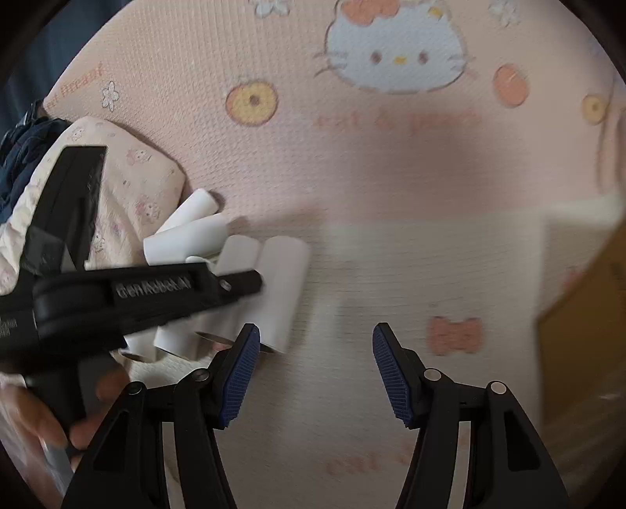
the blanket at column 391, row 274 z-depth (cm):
22.2
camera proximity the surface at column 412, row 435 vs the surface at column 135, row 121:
surface at column 412, row 435
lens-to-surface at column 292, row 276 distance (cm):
21.1
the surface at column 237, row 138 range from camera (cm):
27.5
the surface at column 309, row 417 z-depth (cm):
16.3
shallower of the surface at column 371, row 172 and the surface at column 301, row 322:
surface at column 301, row 322
